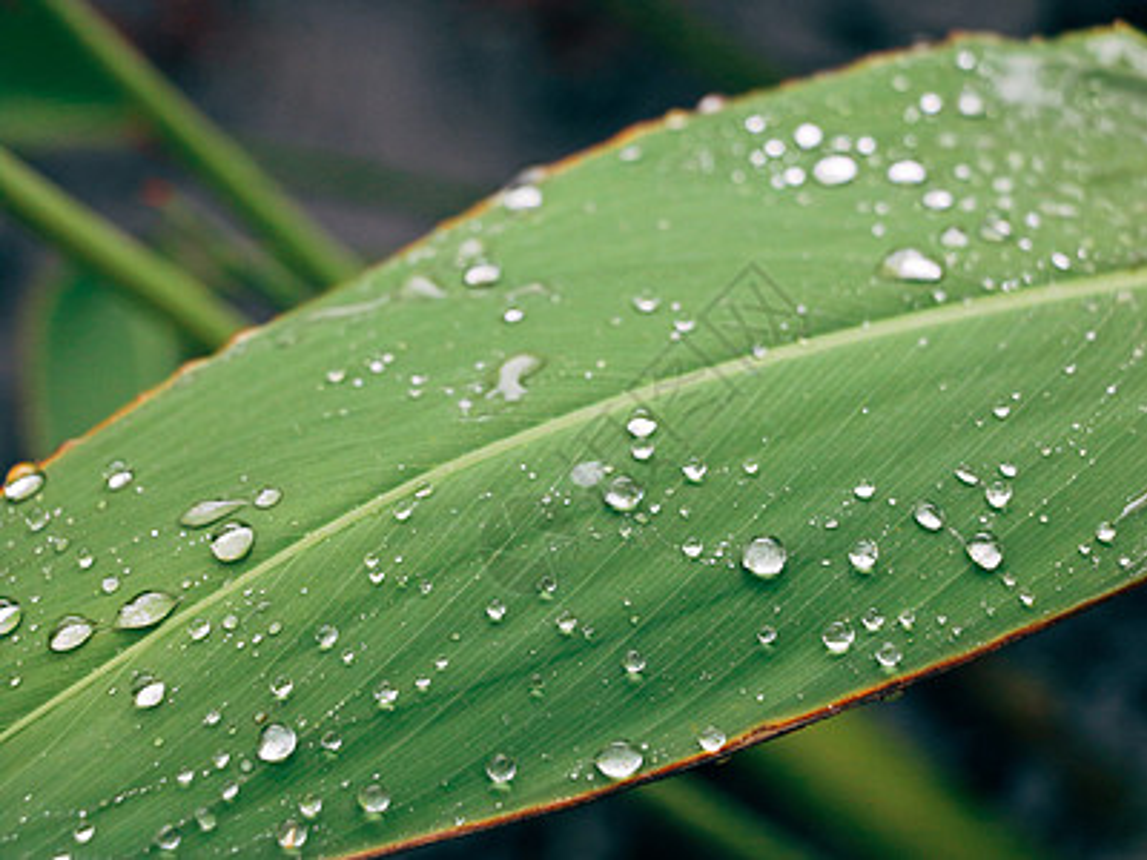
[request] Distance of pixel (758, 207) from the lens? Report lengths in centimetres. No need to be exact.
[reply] 15 centimetres.
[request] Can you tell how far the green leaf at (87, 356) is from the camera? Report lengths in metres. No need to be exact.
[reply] 0.26 metres.
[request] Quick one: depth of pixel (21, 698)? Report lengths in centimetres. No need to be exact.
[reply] 13 centimetres.
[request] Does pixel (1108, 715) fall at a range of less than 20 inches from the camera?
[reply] Yes.
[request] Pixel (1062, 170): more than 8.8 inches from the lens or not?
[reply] No.
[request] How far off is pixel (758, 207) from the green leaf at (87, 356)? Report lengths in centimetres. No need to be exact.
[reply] 16 centimetres.
